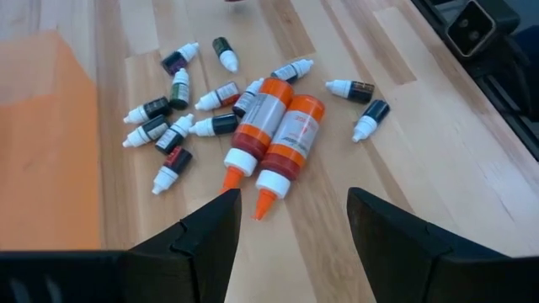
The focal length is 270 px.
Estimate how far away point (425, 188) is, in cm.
24.5
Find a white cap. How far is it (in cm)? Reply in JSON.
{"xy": [272, 182], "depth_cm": 22.5}
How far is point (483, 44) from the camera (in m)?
0.266
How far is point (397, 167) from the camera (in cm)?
25.5
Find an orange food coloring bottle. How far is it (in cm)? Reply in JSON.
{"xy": [285, 158], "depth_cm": 22.9}
